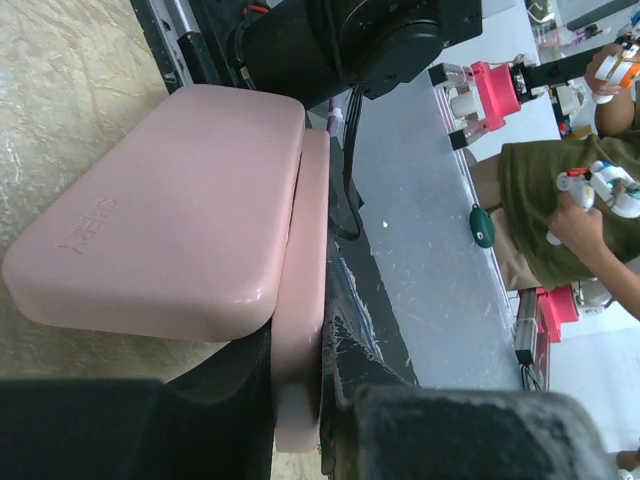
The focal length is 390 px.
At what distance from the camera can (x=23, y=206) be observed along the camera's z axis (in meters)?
0.141

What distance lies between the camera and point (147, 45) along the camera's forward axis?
0.200 meters

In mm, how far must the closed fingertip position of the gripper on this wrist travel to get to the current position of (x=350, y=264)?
154

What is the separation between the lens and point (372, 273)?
1.062 feet

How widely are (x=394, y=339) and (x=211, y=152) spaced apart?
238 millimetres

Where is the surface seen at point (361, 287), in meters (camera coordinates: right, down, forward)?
(0.028, 0.034, 0.305)

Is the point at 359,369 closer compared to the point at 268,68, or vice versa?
the point at 359,369

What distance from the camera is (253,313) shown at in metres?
0.103

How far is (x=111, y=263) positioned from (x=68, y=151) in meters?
0.084

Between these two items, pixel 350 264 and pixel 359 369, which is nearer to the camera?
pixel 359 369

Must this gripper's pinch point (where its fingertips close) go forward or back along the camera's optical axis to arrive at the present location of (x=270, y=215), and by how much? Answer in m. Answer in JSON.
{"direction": "back", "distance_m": 0.019}

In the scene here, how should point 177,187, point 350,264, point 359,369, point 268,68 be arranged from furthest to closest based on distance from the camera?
point 350,264 > point 268,68 > point 177,187 > point 359,369

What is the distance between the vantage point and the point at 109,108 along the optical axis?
0.577 feet

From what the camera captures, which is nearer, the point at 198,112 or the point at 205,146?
the point at 205,146

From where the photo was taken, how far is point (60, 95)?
0.523 feet

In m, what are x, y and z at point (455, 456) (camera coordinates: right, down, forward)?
(0.010, 0.016, 0.029)

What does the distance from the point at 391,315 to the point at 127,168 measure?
25.2 cm

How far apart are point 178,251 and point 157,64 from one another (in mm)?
141

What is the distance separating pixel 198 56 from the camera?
0.219 m

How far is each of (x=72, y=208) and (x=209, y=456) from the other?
0.337ft

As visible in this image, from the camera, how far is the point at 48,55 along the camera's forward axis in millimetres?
159

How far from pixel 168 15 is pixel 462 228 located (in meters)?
0.465

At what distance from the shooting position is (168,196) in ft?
0.421

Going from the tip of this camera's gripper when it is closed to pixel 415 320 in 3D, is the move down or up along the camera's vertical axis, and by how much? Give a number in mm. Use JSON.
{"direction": "down", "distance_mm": 49}

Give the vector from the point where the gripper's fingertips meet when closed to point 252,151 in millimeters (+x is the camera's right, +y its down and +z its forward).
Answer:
(-21, -62, 10)

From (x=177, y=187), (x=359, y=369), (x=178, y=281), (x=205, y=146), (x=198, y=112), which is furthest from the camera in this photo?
(x=198, y=112)

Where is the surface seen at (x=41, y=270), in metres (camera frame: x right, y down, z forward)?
(-0.073, 0.007, 0.099)
